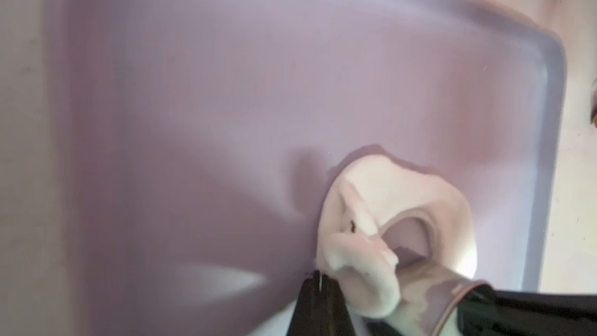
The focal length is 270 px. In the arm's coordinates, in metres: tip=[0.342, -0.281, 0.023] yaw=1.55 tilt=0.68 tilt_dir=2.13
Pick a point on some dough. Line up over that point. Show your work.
Dough: at (351, 238)
Where the gripper would land: (304, 281)
Gap right in the picture: about 0.014 m
Gap up in the picture: about 0.016 m
Picture right, in the arm's axes = (cos(yaw), sin(yaw)) = (cos(1.55), sin(1.55)) = (0.021, 1.000)
Picture up, in the arm's axes = (-sin(yaw), cos(yaw)) = (-1.000, 0.021)
Move = gap right * picture right + gap up * picture up = 0.014 * (0.021, 1.000) + 0.016 * (-1.000, 0.021) = (-0.016, 0.014) m
New position = tip + move = (0.342, -0.281) + (-0.016, 0.014) = (0.326, -0.267) m
Length of the move = sqrt((-0.016)^2 + 0.014^2) = 0.021 m
Already lined up (within 0.02 m)? 0.021 >= 0.02, so no
